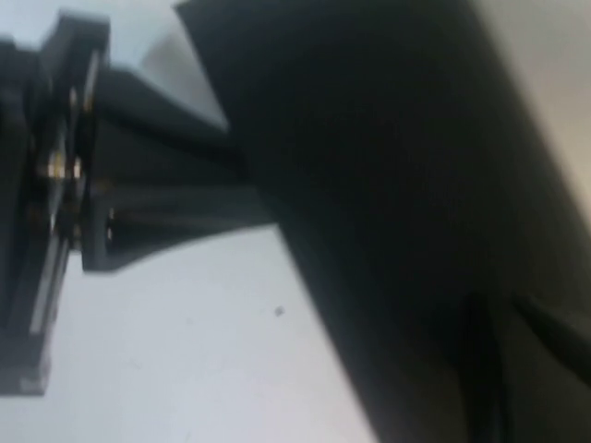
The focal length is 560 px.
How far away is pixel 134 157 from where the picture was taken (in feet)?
0.521

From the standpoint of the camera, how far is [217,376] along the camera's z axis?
25.4 cm

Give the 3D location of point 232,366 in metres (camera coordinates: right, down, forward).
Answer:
(-0.027, 0.059, 0.249)

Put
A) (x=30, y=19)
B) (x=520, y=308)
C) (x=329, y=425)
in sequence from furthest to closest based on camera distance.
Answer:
(x=30, y=19) > (x=329, y=425) > (x=520, y=308)

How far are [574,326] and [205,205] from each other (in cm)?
10.7

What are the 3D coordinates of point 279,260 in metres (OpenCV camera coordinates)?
(-0.006, 0.011, 0.228)

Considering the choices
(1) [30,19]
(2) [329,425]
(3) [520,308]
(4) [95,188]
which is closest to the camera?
(3) [520,308]

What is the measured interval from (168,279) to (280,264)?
0.061 meters

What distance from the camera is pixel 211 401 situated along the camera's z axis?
0.258 meters

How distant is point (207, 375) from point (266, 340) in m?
0.040

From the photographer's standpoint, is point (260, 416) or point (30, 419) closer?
point (260, 416)

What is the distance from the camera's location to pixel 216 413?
257 millimetres

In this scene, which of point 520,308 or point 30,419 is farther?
point 30,419

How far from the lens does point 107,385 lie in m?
0.288

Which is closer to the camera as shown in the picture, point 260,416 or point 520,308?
point 520,308

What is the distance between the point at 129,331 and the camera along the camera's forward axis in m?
0.276

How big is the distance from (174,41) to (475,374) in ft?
0.685

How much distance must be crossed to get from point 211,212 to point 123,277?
0.116m

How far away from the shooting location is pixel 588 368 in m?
0.090

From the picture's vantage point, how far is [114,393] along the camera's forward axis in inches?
11.27

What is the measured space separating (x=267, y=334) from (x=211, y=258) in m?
0.041

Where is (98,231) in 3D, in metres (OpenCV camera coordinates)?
(-0.054, -0.001, 0.156)

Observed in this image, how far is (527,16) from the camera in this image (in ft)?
0.582
